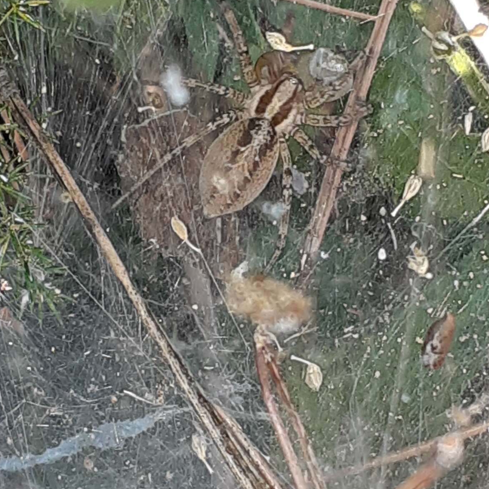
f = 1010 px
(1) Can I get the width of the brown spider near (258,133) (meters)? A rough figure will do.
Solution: 0.02 meters.
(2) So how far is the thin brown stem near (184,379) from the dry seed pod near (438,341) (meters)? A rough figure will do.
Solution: 0.02 meters.
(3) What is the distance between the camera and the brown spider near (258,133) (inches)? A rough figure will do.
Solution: 3 inches.
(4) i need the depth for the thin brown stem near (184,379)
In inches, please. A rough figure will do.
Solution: 3 inches.
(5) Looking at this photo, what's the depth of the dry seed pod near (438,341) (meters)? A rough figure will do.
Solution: 0.09 meters.
